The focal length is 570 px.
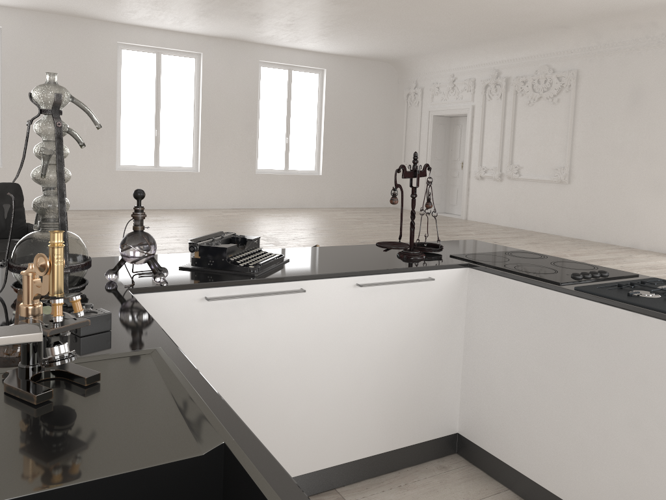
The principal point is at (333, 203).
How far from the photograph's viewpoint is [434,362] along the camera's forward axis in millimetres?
2512

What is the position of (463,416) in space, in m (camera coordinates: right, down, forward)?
(0.59, 0.96, 2.59)

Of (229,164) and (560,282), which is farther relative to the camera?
(229,164)

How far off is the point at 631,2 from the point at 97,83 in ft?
32.0

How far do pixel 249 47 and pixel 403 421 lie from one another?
38.9 ft

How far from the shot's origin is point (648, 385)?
6.08ft

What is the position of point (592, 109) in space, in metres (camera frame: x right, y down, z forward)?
(4.68, -1.71, 10.36)

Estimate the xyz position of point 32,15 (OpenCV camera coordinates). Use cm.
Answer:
(-573, -360, 1097)

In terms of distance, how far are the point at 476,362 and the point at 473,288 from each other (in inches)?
12.8

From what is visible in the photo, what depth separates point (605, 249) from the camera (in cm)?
937

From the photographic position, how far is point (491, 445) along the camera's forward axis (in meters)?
2.44

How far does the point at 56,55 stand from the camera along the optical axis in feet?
36.9

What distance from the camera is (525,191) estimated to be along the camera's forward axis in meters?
11.7

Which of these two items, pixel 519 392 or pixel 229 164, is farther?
pixel 229 164

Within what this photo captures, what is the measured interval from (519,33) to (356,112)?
16.0 ft

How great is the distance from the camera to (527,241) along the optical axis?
990cm

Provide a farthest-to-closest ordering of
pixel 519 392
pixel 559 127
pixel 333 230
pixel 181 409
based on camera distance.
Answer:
pixel 559 127 → pixel 333 230 → pixel 519 392 → pixel 181 409

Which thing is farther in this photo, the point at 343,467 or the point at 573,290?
the point at 343,467

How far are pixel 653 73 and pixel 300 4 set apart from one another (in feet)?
19.4

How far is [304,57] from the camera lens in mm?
13908

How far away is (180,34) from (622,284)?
1179cm

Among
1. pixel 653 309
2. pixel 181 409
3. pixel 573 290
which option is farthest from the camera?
pixel 573 290

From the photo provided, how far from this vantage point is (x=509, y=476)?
2.36 m
